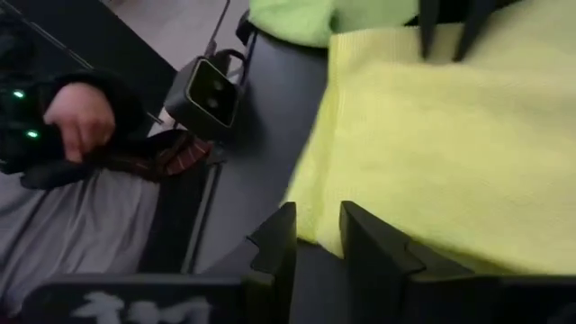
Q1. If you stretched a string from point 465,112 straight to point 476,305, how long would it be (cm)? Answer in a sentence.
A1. The real-world distance between point 465,112 and point 476,305 is approximately 12.5 cm.

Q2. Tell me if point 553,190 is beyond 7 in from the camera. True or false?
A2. False

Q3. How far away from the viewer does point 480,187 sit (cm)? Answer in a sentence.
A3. In camera coordinates, point 480,187 has a depth of 12.1 cm.

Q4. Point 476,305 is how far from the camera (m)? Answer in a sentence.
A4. The camera sees point 476,305 at a depth of 0.039 m.

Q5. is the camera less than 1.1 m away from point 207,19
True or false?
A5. False

